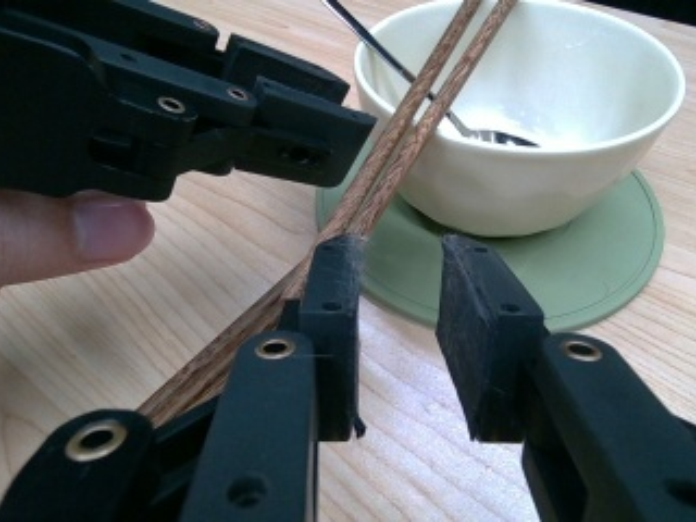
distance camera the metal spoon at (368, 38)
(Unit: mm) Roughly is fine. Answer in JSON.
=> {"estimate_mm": 190}
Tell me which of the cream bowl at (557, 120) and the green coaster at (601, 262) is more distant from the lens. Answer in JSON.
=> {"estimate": "cream bowl"}
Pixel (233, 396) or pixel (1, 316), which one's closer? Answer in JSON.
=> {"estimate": "pixel (233, 396)"}
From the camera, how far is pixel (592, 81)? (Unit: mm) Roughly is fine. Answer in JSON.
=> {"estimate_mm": 207}
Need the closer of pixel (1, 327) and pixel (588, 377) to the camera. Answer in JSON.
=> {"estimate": "pixel (588, 377)"}
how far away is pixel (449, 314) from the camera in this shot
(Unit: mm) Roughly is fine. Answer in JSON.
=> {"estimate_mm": 99}
